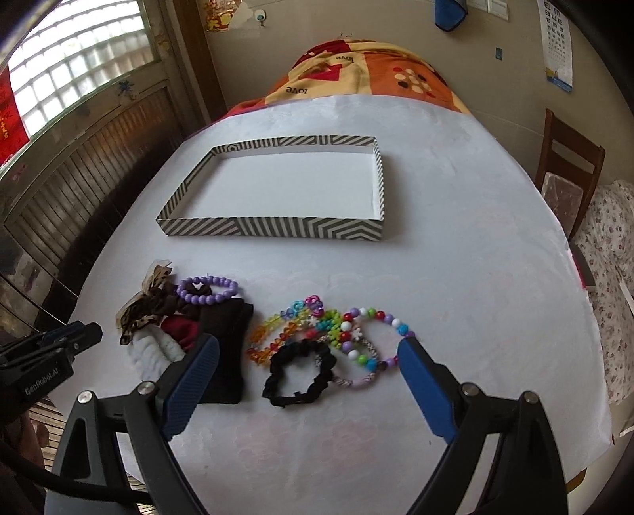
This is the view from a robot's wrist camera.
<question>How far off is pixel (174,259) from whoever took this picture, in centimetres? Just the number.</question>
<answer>31.4</answer>
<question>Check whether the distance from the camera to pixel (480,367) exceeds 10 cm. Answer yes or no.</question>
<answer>yes</answer>
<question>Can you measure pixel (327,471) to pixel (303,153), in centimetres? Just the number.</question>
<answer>48.1</answer>
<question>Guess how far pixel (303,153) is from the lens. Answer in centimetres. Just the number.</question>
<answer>42.9</answer>
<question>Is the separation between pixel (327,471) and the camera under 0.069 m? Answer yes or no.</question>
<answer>no</answer>
